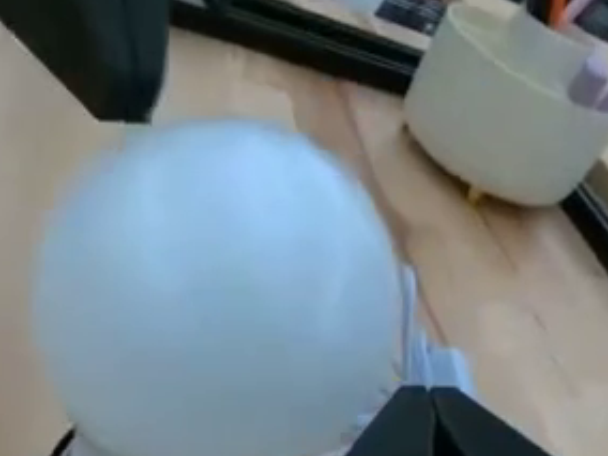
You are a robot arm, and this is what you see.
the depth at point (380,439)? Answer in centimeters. The camera is 8.0cm from point (380,439).
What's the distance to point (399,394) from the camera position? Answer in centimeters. It's 9.7cm away.
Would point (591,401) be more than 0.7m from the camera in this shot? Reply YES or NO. NO
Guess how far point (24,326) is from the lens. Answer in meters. Estimated at 0.250m.
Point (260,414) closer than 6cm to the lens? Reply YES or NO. NO
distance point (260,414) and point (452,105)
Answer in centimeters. About 35.9cm apart.
